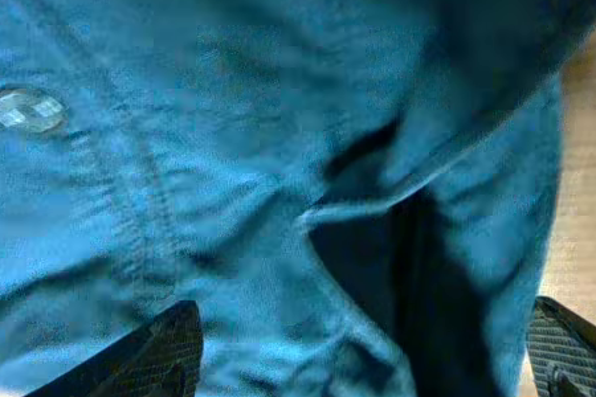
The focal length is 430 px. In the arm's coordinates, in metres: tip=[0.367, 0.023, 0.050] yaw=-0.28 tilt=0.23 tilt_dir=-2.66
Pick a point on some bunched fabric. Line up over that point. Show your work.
Bunched fabric: pixel (273, 167)
Going straight down, the gripper lands at: (377, 253)
Offset right in the picture ≈ -0.030 m
Offset up in the picture ≈ 0.020 m
Picture right, in the arm's axes = (cos(yaw), sin(yaw)) = (cos(-0.28), sin(-0.28)) = (0.961, -0.276)
Picture up, in the arm's axes = (-sin(yaw), cos(yaw)) = (0.276, 0.961)
Move = offset right × picture right + offset up × picture up = -0.030 × (0.961, -0.276) + 0.020 × (0.276, 0.961) = (-0.023, 0.028) m
Target = tip + move = (0.367, 0.023) + (-0.023, 0.028) = (0.344, 0.051) m
Distance to move = √((-0.023)² + 0.028²) = 0.036 m
Lined up to begin with (within 0.02 m)? 0.036 ≥ 0.02, so no
